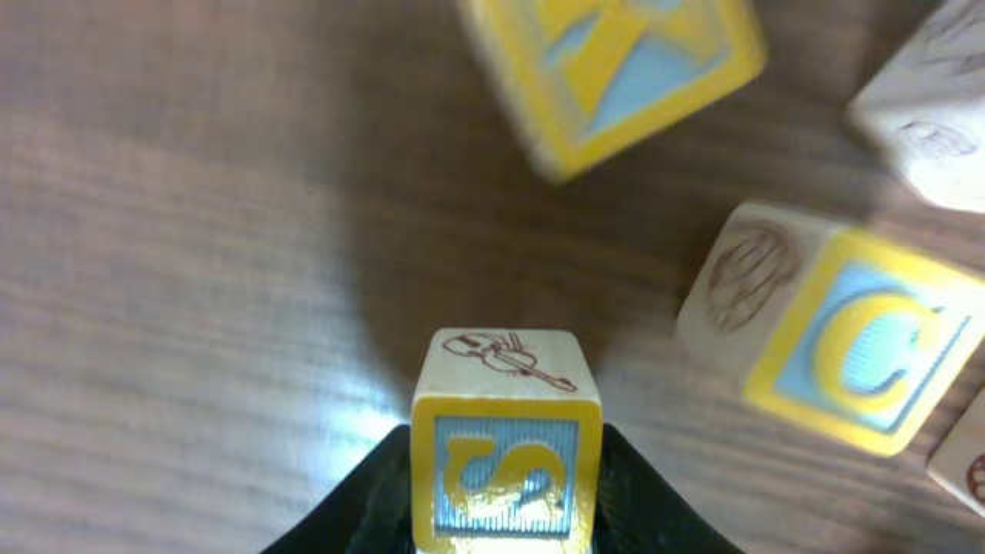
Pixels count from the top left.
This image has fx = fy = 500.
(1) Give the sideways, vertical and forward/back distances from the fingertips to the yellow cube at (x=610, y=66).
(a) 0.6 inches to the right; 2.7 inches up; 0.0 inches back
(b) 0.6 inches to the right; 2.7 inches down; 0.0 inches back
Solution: a
